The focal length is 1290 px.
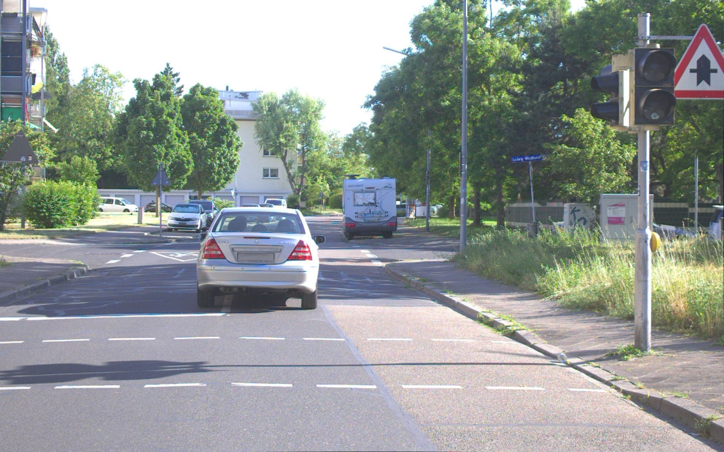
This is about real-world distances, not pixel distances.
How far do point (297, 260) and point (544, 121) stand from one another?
3265 cm

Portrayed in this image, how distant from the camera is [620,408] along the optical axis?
398 inches

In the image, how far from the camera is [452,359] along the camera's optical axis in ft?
42.5

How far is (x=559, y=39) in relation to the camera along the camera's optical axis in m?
48.2

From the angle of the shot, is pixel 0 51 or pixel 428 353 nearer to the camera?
pixel 428 353

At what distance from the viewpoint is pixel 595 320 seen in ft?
54.8

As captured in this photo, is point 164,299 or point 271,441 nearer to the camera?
point 271,441

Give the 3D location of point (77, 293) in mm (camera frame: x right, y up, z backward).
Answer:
(-4833, -1222, -22106)

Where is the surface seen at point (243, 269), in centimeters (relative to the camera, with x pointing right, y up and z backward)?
(-151, -62, -1679)

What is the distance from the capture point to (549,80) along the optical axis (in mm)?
47937

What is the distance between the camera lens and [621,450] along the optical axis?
27.3 feet

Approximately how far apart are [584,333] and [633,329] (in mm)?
702

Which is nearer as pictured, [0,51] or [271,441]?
[271,441]

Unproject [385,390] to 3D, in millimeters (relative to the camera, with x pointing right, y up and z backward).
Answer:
(218, -1397, -10722)

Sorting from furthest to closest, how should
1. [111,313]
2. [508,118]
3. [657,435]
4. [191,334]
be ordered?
[508,118]
[111,313]
[191,334]
[657,435]

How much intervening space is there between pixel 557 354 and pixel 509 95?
44652mm

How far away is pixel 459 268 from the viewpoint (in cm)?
2947

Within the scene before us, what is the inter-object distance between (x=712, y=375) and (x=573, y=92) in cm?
3845

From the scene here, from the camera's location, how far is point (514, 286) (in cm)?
2346

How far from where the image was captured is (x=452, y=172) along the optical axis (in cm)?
6092

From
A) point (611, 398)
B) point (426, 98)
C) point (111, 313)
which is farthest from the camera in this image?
point (426, 98)

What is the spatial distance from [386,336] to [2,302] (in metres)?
7.18

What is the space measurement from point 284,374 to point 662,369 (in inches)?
140
